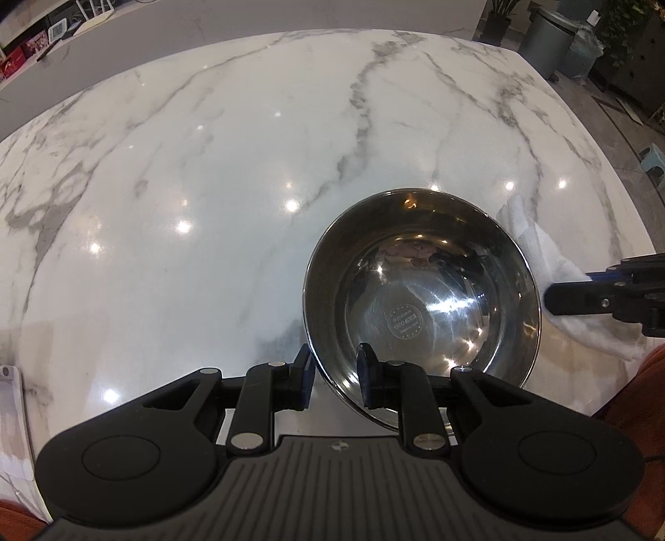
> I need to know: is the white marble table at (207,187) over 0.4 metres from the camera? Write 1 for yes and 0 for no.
0
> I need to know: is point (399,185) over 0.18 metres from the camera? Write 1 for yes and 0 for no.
1
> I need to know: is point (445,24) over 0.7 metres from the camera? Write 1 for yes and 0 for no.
1
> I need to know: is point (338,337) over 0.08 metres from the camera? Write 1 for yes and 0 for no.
1
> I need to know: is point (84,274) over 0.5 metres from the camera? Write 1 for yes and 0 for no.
0
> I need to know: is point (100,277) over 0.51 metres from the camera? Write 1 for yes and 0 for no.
0
